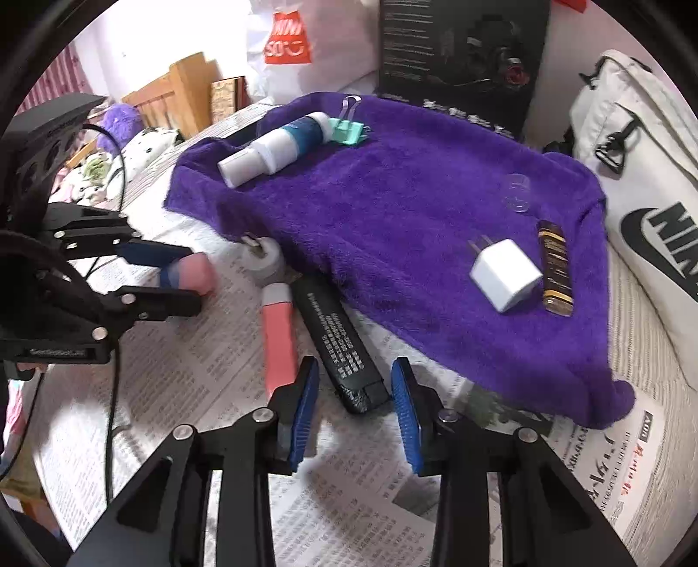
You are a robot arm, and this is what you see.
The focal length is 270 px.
- the grey cap near x=276, y=294 depth value: 13.8cm
- pixel x=314, y=276 depth (from camera): 14.3cm
- straight-line distance pixel x=314, y=276 to pixel x=377, y=353: 5.2cm
- camera depth of pixel x=524, y=260: 12.2cm
- the purple terry towel near x=419, y=218 range from camera: 17.5cm
- the grey round USB plug near x=264, y=262 distance from lens: 13.8cm
- pixel x=422, y=316 observed depth: 11.1cm
- farther of pixel x=309, y=120 and pixel x=377, y=353: pixel x=309, y=120
